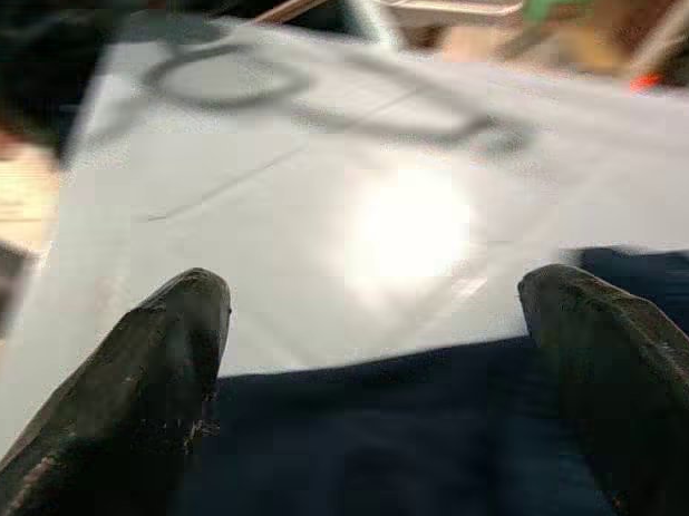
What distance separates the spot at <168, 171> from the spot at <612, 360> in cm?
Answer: 20.6 centimeters
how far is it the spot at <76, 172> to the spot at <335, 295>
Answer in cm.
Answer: 13.5 centimeters
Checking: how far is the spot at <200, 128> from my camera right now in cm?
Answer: 23.8 centimeters
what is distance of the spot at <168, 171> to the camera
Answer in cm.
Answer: 22.0 centimeters
